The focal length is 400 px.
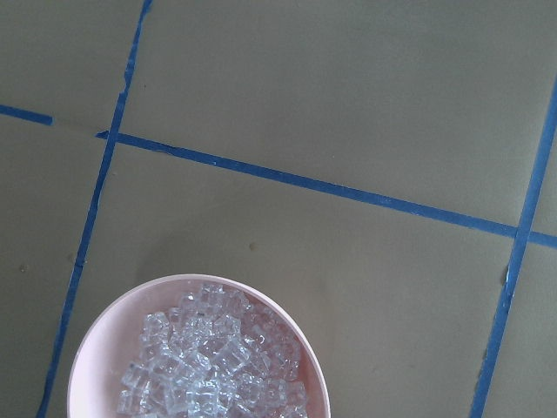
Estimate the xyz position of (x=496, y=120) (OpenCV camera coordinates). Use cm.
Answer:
(19.6, -7.9, 36.3)

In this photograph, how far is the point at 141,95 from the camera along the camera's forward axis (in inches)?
16.30

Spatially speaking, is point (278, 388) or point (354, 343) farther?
point (354, 343)

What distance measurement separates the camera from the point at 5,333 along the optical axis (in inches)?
16.78

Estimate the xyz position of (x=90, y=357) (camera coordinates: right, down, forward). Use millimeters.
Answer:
(-151, 120, 322)

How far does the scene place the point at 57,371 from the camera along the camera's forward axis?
1.366 ft

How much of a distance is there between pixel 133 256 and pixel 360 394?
0.26m

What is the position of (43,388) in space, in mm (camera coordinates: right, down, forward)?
(-246, 189, 418)

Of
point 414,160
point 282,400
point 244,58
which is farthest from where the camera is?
point 244,58

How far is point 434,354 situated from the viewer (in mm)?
364

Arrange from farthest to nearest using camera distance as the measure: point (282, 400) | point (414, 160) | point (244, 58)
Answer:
point (244, 58) > point (414, 160) > point (282, 400)

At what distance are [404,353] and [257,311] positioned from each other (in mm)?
141

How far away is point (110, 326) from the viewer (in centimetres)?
32.8

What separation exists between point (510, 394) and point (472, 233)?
5.71 inches

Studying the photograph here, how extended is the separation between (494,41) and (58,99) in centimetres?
43.7

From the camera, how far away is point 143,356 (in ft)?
1.18

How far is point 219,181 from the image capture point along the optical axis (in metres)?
0.40

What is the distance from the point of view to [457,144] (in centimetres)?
36.8

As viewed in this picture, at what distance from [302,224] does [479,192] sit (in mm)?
163

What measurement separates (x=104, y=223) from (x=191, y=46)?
20.1 cm

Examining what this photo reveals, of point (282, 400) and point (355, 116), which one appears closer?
point (282, 400)

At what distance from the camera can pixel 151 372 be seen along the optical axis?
0.36 metres
